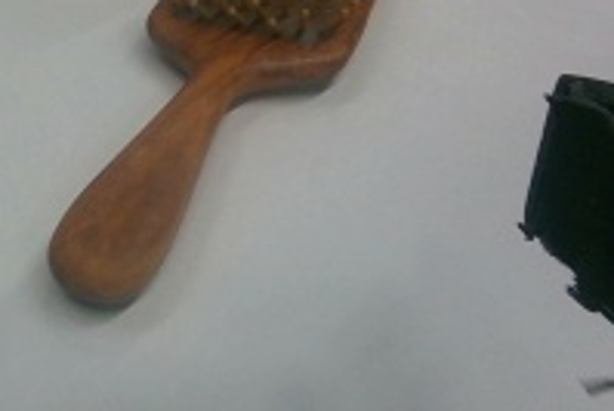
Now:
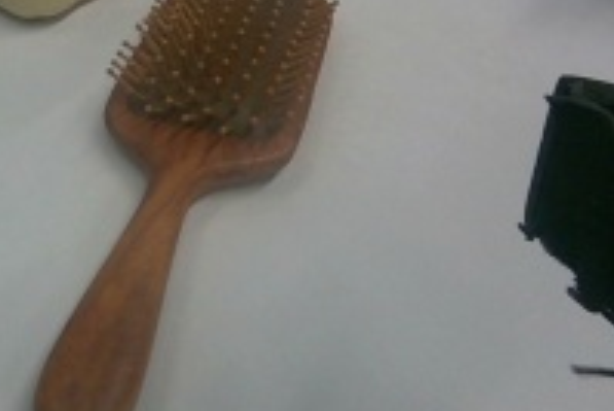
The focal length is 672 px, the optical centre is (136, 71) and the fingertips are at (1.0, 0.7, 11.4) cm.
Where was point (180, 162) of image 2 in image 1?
[224, 57]
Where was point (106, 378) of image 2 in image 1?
[132, 222]
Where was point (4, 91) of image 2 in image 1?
[47, 12]
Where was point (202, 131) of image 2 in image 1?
[248, 34]
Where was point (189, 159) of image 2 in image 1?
[234, 55]
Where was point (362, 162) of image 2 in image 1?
[420, 83]
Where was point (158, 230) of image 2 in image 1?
[198, 108]
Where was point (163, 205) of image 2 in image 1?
[204, 90]
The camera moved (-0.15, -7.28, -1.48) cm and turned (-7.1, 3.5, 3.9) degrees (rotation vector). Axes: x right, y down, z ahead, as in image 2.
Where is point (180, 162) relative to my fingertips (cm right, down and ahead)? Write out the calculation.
In image 1: (224, 57)
Lens distortion: small
Without the rotation = (224, 57) rotated by (7.1, -3.5, -3.9) degrees = (179, -31)
Parallax in y = -31 − 162 = -193 px
Pixels from centre = -31 − 71 = -102 px
Depth = (focal length × move down − pixels from centre × move ahead) / parallax = (672 × (-7.28) − (-102) × (-1.48)) / (-193) = (-4892.16 − 150.96) / (-193) = -5043.12 / (-193) = 26.1 cm
Right of the camera = (x − centre x) × depth / focal length = (180 − 136) × 26.1 / 672 = 1.7 cm
Down from the camera = (y − centre y) × depth / focal length = (162 − 71) × 26.1 / 672 = 3.5 cm
From the fingertips = (right, down, depth) − fingertips = (1.7, 3.5, 26.1) − (1.0, 0.7, 11.4) = (0.7, 2.8, 14.7) cm
Would closing now pinch that exact spot? no
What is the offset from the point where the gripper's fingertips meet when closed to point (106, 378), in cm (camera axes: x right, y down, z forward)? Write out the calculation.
In image 1: (132, 222)
Lens distortion: small
Without the rotation = (132, 222) rotated by (7.1, -3.5, -3.9) degrees = (99, 138)
Parallax in y = 138 − 378 = -240 px
Pixels from centre = 138 − 71 = 67 px
Depth = (focal length × move down − pixels from centre × move ahead) / parallax = (672 × (-7.28) − 67 × (-1.48)) / (-240) = (-4892.16 − (-99.16)) / (-240) = -4793 / (-240) = 20.0 cm
Right of the camera = (x − centre x) × depth / focal length = (106 − 136) × 20.0 / 672 = -0.9 cm
Down from the camera = (y − centre y) × depth / focal length = (378 − 71) × 20.0 / 672 = 9.1 cm
From the fingertips = (right, down, depth) − fingertips = (-0.9, 9.1, 20.0) − (1.0, 0.7, 11.4) = (-1.9, 8.4, 8.6) cm
Would closing now pinch that exact spot? no
